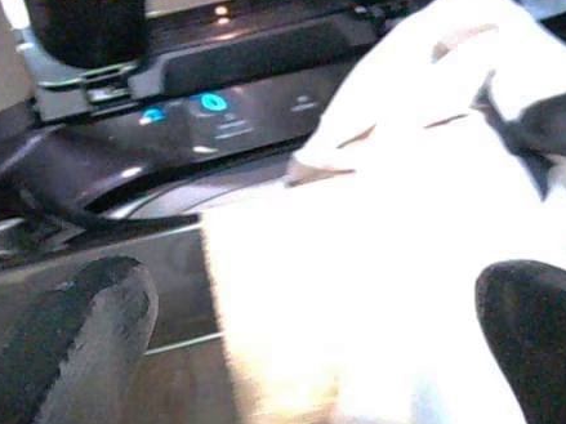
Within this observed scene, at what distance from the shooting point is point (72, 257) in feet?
0.744

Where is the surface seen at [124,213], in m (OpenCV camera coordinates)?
(-0.174, 0.002, 0.575)

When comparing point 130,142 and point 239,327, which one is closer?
point 239,327

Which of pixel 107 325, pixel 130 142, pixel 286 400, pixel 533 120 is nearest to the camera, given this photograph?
pixel 107 325

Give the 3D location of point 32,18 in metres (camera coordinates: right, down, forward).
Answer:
(-0.254, -0.196, 0.533)

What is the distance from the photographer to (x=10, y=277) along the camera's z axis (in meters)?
0.225

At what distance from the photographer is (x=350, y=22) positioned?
1.989 feet

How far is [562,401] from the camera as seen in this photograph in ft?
0.254

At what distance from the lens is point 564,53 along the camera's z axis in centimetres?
21.9

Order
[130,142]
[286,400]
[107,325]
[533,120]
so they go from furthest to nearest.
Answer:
1. [130,142]
2. [286,400]
3. [533,120]
4. [107,325]

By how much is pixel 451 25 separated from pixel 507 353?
17.9cm

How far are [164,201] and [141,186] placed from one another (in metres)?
0.034

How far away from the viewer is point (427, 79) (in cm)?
23.3

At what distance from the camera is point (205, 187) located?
0.663m

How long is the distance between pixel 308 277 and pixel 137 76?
0.426 metres

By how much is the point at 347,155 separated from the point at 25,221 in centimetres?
17.7

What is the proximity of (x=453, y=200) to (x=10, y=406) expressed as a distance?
0.602 feet

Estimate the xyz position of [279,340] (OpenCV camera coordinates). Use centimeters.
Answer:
(-0.2, 5.8, 23.4)

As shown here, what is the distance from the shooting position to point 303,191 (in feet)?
0.760

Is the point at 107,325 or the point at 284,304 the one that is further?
the point at 284,304

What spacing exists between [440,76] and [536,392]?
173mm

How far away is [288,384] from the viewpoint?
0.238m

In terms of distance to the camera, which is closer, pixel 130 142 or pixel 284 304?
pixel 284 304
